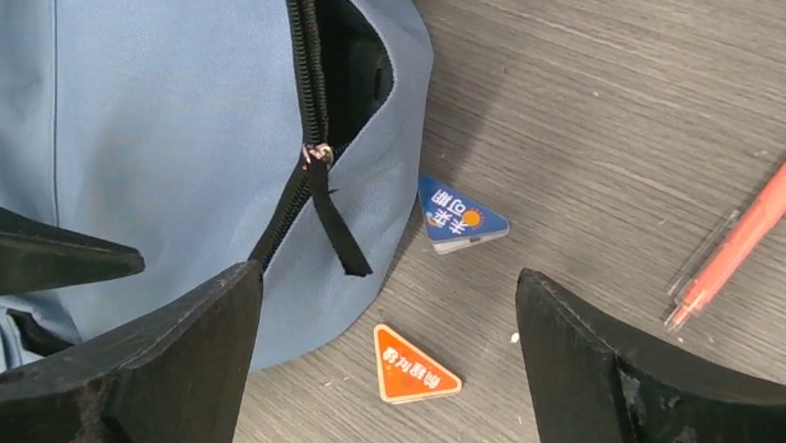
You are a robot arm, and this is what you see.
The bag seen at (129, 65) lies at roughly 246 millimetres from the camera.
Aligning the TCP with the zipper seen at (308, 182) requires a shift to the left.
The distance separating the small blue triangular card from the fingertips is 118 millimetres.
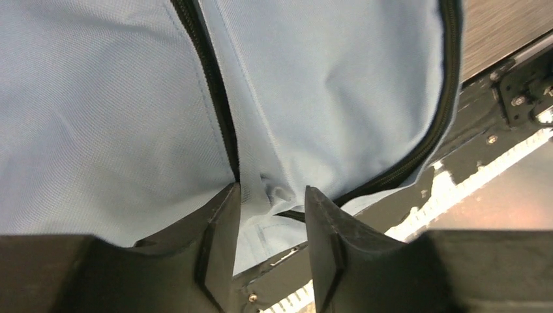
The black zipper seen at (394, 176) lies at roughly 233 millimetres from the camera.
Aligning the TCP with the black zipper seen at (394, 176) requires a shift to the right.
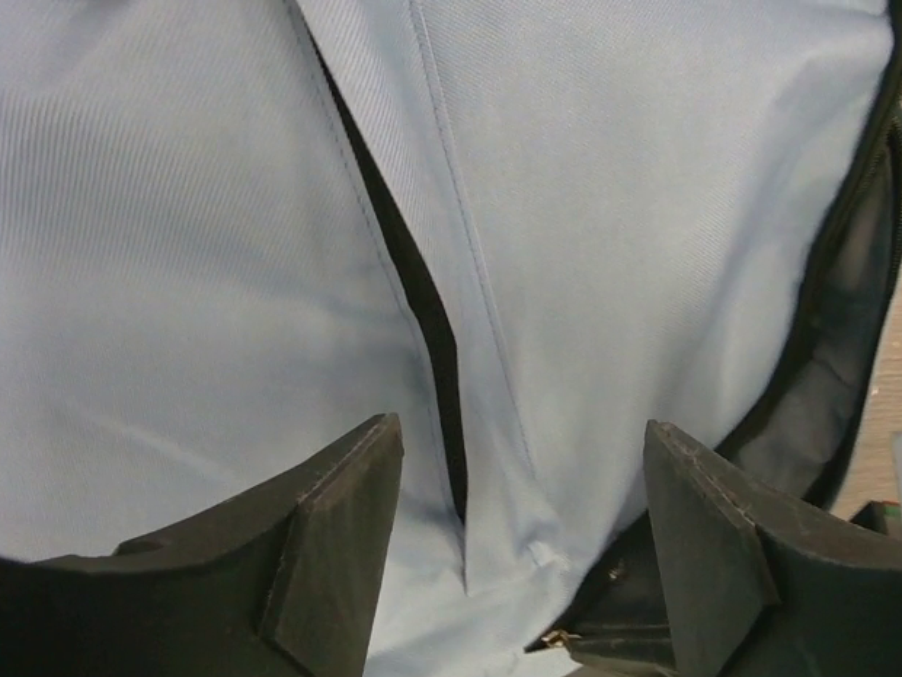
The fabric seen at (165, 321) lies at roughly 180 millimetres from the camera.
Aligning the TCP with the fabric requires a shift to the left.
